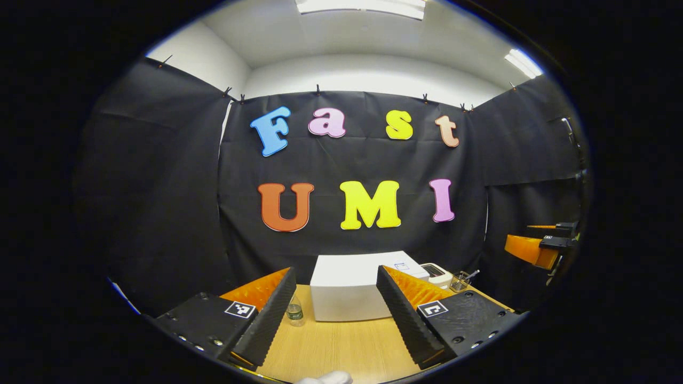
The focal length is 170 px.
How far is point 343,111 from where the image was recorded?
0.917m

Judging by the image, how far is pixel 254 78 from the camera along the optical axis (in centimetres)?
90.6

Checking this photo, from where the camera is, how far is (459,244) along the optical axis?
2.810 feet

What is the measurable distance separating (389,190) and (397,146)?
299 mm

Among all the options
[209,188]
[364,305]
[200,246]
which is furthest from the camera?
[209,188]

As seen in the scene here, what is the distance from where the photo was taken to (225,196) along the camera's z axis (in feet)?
2.550

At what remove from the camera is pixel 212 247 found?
2.178ft

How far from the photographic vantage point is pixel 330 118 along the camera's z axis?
90.3 centimetres

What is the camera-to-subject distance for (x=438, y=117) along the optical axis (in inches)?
37.71

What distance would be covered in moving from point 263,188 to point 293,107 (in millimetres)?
578

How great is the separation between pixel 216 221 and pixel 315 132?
0.778 meters

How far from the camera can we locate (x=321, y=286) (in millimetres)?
425

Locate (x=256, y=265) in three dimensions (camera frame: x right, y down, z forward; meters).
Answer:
(-0.474, 0.455, 0.802)

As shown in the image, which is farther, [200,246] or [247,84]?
[247,84]

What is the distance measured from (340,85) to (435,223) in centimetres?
118.9

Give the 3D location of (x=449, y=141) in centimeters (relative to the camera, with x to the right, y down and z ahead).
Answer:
(73.8, -41.6, 93.3)

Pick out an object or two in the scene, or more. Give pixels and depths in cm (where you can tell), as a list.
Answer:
- toaster (437, 275): 53.7 cm
- microwave (346, 288): 42.6 cm
- small clear bottle (294, 312)

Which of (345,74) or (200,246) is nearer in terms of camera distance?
(200,246)
